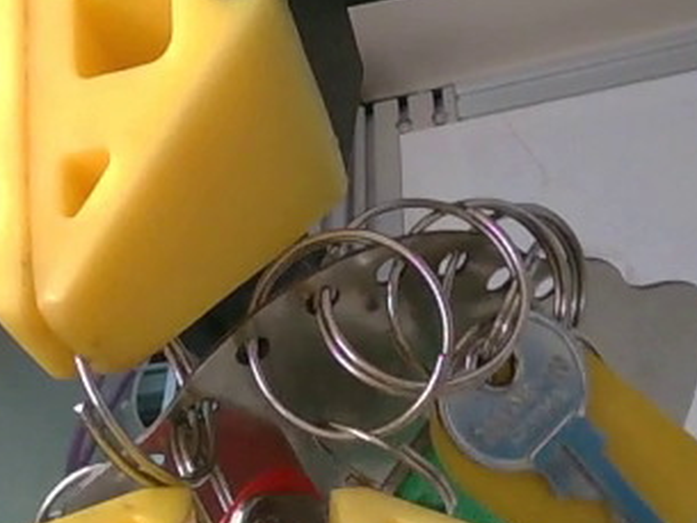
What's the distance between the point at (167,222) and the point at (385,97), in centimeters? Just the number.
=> 71.4
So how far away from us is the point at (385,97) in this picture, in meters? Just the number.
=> 0.781
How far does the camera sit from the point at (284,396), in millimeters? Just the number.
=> 123
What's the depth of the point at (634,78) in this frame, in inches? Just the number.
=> 27.3
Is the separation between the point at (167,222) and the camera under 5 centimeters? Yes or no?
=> No
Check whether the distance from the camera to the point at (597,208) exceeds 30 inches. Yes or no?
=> No
